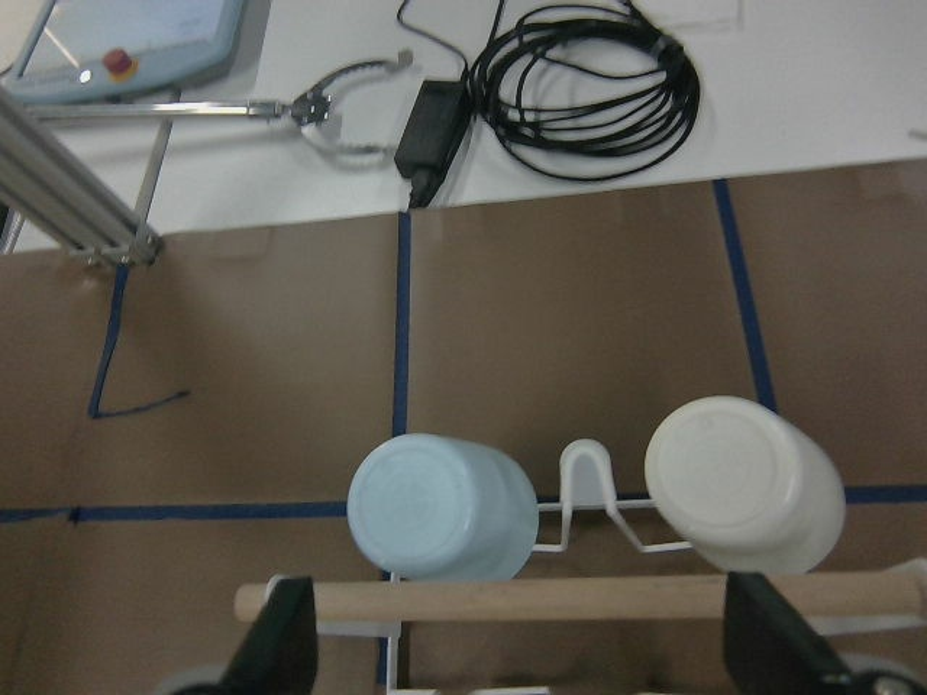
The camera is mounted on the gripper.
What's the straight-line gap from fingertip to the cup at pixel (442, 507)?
10.4 centimeters.
